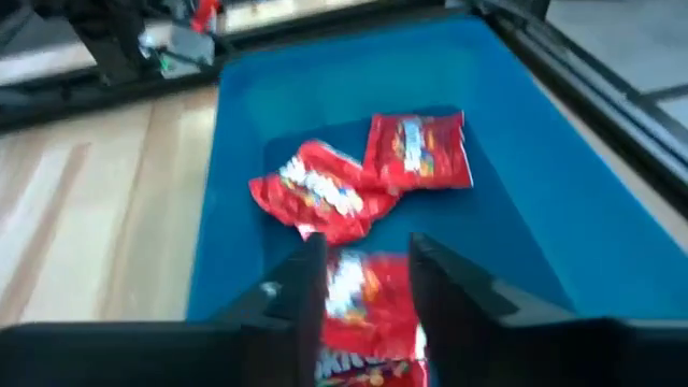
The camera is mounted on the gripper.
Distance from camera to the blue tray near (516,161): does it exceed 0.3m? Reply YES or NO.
NO
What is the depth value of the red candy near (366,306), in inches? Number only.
6.8
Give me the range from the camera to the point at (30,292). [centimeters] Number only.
22.9
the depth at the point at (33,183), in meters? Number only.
0.303
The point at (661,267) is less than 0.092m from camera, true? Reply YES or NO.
NO
